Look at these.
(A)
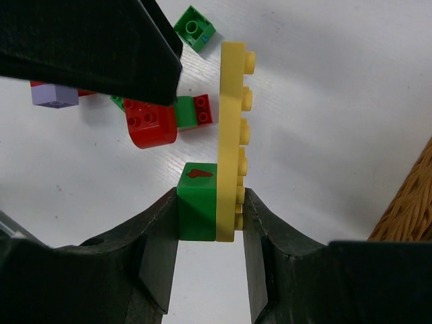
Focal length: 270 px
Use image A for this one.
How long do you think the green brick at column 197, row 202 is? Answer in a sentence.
I make the green brick at column 197, row 202 about 4.3 centimetres.
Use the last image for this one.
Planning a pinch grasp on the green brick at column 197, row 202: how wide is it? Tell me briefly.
Maybe 1.8 centimetres.
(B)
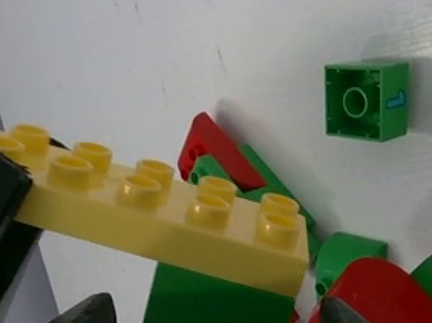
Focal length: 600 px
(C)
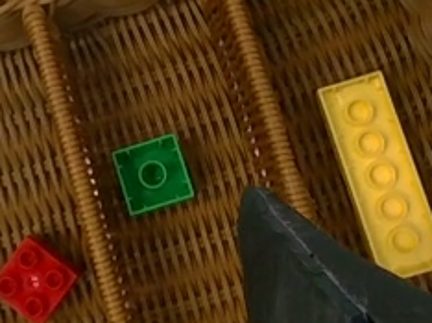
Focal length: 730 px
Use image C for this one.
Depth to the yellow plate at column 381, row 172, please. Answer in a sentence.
The depth is 34.0 centimetres.
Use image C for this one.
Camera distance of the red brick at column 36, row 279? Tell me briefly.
About 34.0 centimetres from the camera.
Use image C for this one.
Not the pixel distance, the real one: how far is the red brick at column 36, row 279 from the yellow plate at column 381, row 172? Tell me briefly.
16.9 centimetres or so.
